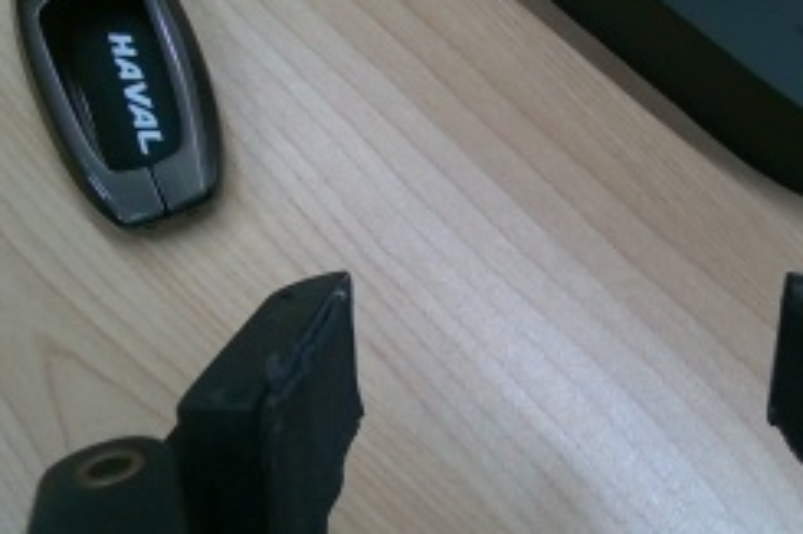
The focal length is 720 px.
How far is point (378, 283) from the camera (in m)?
0.182
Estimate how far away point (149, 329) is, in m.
0.173
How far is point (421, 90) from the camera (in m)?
0.203
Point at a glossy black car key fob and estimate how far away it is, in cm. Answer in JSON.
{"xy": [113, 54], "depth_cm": 18.1}
